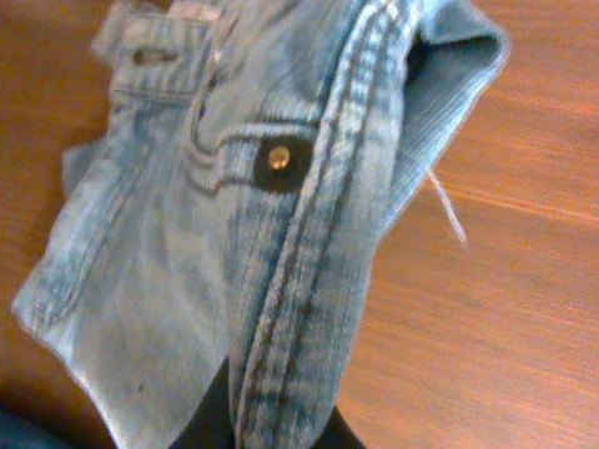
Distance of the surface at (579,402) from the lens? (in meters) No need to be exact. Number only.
0.21
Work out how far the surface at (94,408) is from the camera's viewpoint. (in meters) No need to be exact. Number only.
0.26
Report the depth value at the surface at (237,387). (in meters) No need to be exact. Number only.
0.07
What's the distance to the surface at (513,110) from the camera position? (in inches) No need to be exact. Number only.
9
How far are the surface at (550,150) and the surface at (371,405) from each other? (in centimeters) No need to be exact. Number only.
16
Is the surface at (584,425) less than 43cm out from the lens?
yes
